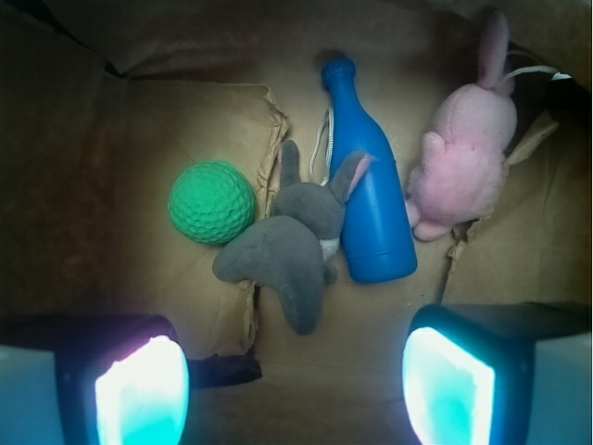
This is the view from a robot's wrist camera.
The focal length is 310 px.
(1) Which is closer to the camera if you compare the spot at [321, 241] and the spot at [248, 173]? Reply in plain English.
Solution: Between the spot at [321, 241] and the spot at [248, 173], the one more in the foreground is the spot at [321, 241].
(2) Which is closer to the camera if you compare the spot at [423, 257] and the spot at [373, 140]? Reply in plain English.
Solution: Between the spot at [423, 257] and the spot at [373, 140], the one more in the foreground is the spot at [373, 140].
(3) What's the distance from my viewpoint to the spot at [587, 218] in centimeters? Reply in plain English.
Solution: From the viewpoint of this photo, the spot at [587, 218] is 13.1 centimetres away.
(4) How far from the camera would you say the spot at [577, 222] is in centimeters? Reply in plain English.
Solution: Relative to the camera, the spot at [577, 222] sits at a depth of 13.3 centimetres.
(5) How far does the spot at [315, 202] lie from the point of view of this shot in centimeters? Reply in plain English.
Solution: In camera coordinates, the spot at [315, 202] has a depth of 12.3 centimetres.
